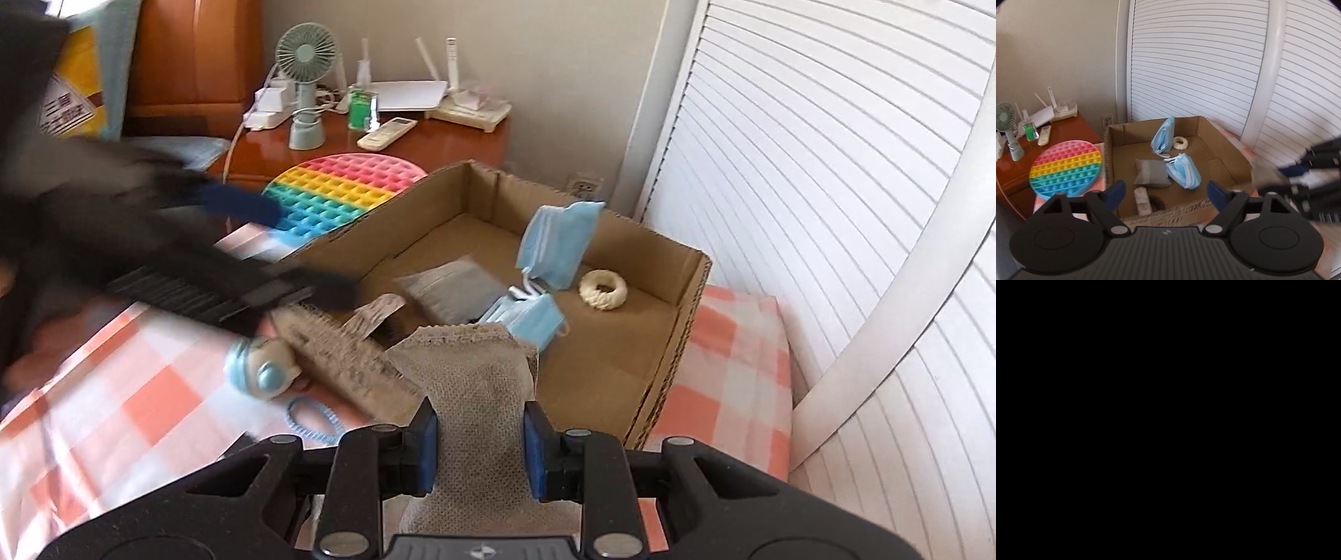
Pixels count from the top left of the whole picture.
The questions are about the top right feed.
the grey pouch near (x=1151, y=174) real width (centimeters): 6
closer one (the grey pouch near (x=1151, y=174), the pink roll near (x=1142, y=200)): pink roll
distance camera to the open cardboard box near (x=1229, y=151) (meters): 0.33
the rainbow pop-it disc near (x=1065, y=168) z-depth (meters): 0.32
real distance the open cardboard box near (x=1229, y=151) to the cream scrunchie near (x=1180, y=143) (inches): 5
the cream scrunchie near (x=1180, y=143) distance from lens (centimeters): 42
